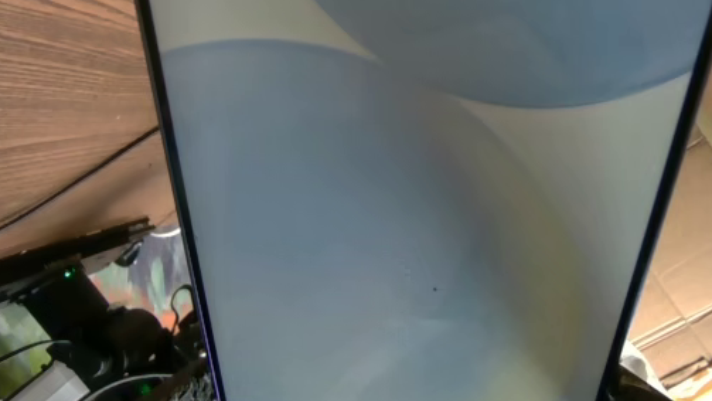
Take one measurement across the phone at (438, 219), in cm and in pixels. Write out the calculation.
True size ≈ 7.3 cm
Opposite edges: (180, 219), (661, 219)
Size in the image = 661 - 180 = 481 px
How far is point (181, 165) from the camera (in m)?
0.07
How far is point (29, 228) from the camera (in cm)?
43.0
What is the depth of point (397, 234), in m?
0.07
